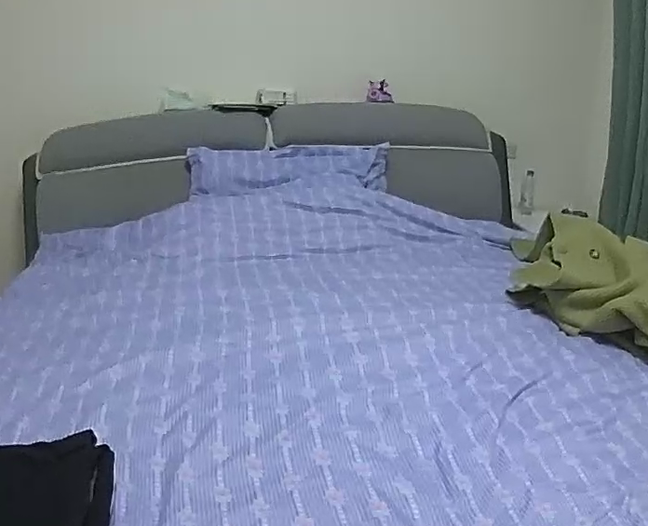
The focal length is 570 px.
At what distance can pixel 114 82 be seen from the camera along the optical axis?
2.196 metres

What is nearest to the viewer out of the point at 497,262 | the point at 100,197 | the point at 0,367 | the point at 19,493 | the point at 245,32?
the point at 19,493

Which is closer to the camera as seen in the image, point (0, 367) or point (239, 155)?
point (0, 367)

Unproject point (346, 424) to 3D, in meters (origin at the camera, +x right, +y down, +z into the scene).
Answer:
(0.037, 0.254, 0.878)

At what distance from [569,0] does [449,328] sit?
1984mm

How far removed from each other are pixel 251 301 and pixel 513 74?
5.839ft

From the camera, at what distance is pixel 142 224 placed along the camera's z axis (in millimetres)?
1799

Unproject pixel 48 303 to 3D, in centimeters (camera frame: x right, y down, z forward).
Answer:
(-72.3, 7.7, 139.8)

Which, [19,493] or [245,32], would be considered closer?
[19,493]

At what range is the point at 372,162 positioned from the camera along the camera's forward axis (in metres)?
2.075

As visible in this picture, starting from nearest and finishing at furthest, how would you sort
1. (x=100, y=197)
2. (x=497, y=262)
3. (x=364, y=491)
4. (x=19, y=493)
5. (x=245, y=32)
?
1. (x=19, y=493)
2. (x=364, y=491)
3. (x=497, y=262)
4. (x=100, y=197)
5. (x=245, y=32)

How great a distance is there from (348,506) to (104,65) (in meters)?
2.082

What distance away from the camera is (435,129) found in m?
2.239

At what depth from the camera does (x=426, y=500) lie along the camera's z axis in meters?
0.730

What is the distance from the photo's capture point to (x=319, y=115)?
86.75 inches

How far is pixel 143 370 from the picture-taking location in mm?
1034

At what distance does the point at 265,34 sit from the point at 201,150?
62.2cm

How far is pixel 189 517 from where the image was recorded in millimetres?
691

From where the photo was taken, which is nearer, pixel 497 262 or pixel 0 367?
pixel 0 367

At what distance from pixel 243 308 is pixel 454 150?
1.281 meters

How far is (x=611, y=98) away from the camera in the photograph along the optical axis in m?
2.484

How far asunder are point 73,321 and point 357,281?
2.334ft

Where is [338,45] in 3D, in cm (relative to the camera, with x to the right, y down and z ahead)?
(6.5, -93.2, 231.6)
